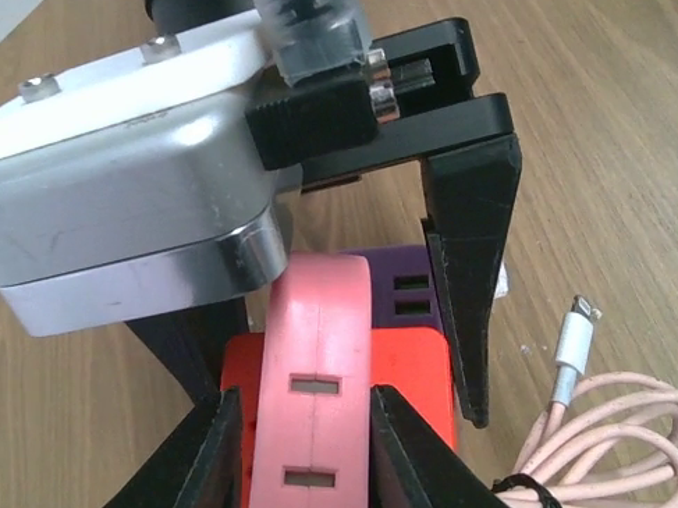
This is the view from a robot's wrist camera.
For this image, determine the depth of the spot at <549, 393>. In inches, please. Roughly 8.1 inches.
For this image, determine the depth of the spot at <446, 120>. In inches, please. Roughly 4.6 inches.
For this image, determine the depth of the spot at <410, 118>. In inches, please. Roughly 4.7 inches.
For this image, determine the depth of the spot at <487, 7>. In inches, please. Roughly 10.6 inches.
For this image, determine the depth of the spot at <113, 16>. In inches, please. Roughly 14.9 inches.
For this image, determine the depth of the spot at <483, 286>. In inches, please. Roughly 5.2 inches.
